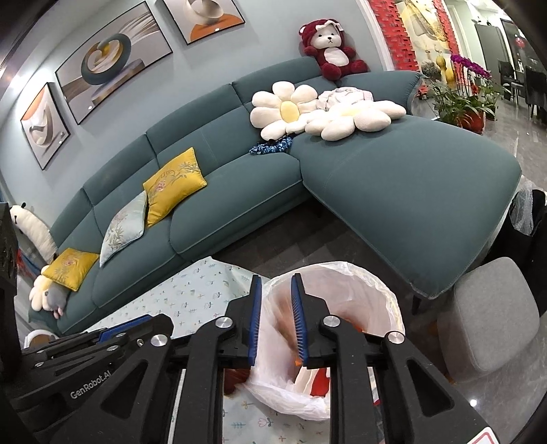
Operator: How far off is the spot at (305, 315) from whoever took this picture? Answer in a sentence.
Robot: Along the camera's viewing axis, the spot at (305, 315) is 0.086 m out.
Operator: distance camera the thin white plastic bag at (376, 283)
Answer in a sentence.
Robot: The distance from the camera to the thin white plastic bag at (376, 283) is 0.290 m.
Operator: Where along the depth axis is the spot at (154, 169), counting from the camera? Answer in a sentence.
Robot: In this image, the depth of the spot at (154, 169) is roughly 1.255 m.
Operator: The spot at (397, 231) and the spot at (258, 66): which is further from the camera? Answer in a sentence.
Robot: Of the spot at (397, 231) and the spot at (258, 66), the one farther from the camera is the spot at (258, 66).
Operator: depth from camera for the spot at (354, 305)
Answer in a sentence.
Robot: As far as I can tell, the spot at (354, 305) is 0.371 m from the camera.
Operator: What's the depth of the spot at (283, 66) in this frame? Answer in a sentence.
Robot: The range from the camera to the spot at (283, 66) is 1.236 m.
